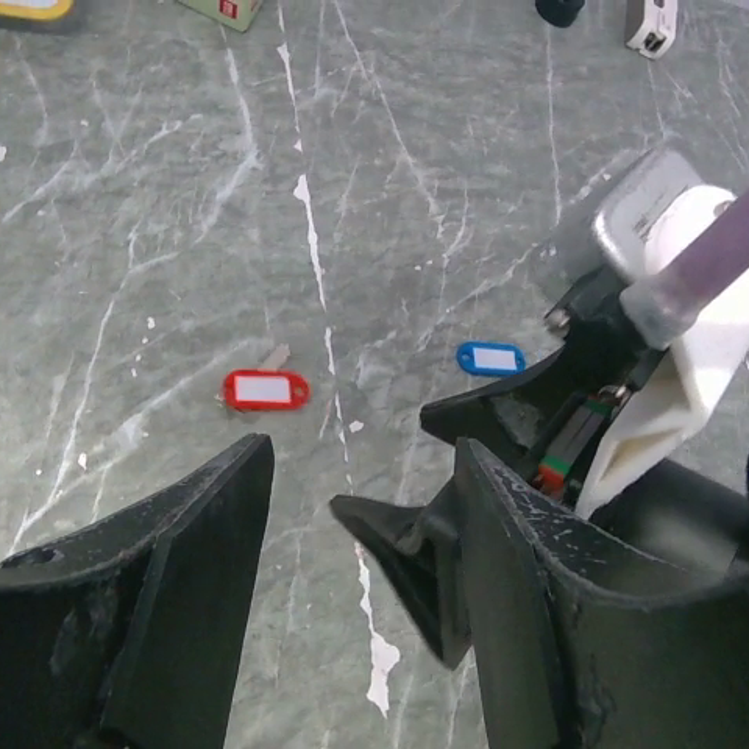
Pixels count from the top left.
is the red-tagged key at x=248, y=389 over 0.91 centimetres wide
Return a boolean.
True
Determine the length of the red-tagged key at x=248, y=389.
4.9 centimetres
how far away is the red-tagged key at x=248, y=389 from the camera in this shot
33.8 centimetres
